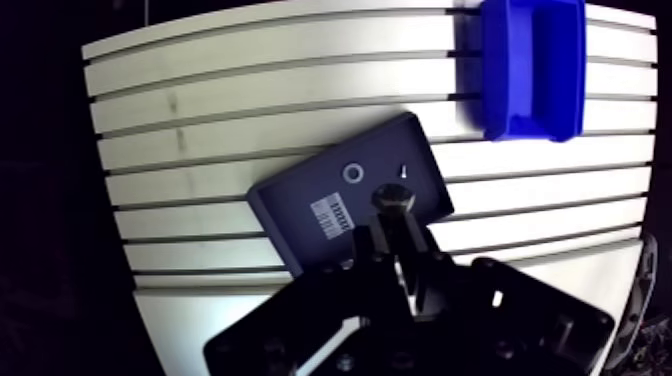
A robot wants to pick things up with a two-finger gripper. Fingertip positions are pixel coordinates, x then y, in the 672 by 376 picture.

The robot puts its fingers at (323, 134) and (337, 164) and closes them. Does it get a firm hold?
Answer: Yes

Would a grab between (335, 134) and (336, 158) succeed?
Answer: Yes

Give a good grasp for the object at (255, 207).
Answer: [[323, 139], [333, 160]]

